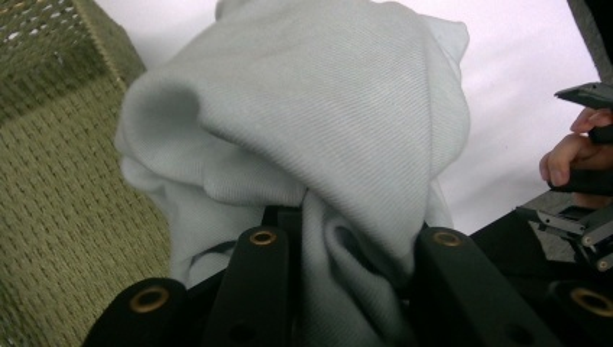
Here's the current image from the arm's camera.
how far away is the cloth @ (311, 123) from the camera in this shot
Approximately 71 millimeters
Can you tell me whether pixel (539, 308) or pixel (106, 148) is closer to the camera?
Pixel (539, 308)
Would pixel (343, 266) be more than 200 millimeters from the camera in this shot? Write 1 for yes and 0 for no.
0
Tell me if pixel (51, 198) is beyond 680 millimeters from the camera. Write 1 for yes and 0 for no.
0
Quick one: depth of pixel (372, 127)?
Approximately 74 millimeters
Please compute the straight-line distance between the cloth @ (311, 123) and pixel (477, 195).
Approximately 433 millimeters
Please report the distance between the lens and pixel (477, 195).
Approximately 432 millimeters
